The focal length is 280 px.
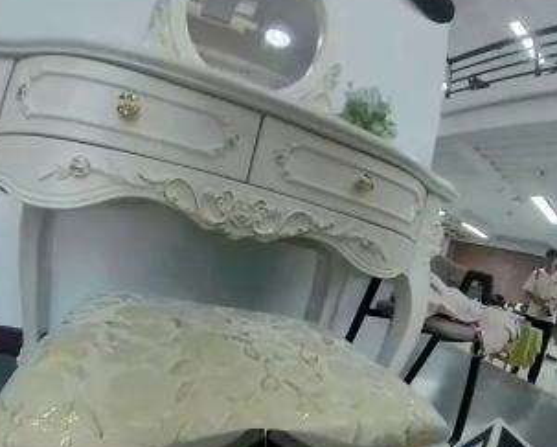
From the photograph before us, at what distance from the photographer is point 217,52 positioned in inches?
32.37

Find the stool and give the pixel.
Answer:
[214, 376]

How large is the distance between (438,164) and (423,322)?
3.782 m

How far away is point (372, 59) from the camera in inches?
40.19

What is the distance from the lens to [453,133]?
9.666 ft

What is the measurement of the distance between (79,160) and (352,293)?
2.861ft

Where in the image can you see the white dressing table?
(214, 149)

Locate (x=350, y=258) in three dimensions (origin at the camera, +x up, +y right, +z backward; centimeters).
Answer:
(-6.4, 13.7, -52.3)

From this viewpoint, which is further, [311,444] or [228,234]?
[228,234]

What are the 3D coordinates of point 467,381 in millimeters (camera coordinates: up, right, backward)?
(-551, 732, -822)

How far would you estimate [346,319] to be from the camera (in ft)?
3.117

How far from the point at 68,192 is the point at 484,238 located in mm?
7075

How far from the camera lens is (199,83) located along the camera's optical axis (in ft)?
1.370

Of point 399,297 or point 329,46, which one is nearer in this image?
point 399,297

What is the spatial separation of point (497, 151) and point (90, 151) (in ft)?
12.751

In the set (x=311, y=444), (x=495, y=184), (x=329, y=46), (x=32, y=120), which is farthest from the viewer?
(x=495, y=184)

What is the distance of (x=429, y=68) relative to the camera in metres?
1.173

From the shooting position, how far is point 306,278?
0.996m

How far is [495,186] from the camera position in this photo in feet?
11.986
